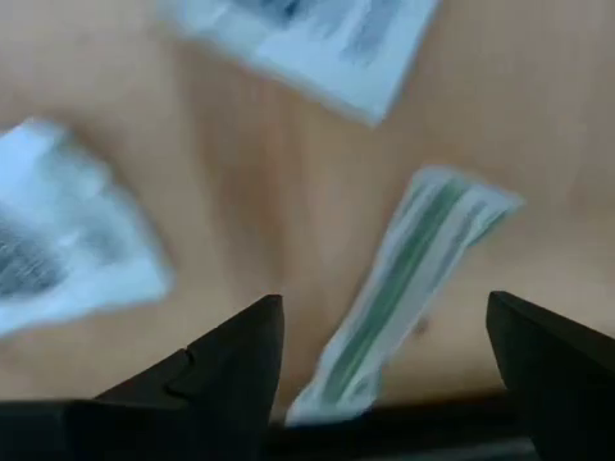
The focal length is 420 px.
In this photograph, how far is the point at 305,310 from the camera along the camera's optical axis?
0.122 m

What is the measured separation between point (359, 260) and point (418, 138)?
0.120 ft

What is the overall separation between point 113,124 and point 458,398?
5.34 inches

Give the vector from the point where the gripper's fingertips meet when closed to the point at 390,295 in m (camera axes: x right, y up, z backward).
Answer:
(0.004, 0.002, -0.010)

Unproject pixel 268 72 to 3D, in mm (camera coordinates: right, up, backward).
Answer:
(-8, 33, -87)

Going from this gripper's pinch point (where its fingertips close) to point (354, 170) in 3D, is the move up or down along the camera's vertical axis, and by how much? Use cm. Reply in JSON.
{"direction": "up", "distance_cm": 3.5}

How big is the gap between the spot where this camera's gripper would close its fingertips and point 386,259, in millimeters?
13

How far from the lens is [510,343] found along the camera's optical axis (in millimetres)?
89

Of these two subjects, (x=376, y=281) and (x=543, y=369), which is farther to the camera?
(x=376, y=281)

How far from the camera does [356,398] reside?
0.140 meters

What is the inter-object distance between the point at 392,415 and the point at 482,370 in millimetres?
35

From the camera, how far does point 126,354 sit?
13.1 cm

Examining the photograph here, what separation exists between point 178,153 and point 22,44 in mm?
35

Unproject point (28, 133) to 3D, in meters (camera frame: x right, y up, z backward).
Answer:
(-0.060, 0.021, -0.095)

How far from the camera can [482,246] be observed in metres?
0.109

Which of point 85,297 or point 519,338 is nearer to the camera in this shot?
point 519,338

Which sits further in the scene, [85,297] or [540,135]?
[85,297]

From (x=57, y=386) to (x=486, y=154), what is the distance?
147 millimetres

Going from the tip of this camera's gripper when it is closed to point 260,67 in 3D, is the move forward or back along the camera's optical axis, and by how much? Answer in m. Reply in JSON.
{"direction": "back", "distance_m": 0.022}

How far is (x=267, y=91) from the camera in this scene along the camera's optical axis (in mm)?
90

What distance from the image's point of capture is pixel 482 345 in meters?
0.129

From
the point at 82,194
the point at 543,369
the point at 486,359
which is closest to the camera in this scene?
the point at 543,369

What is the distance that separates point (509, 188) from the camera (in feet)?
0.329

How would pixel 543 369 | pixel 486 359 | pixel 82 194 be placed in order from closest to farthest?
pixel 543 369 < pixel 82 194 < pixel 486 359

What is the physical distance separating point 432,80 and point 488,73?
1.2 cm

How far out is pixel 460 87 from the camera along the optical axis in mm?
88

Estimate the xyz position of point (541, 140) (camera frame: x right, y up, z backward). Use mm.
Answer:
(55, 21, -94)
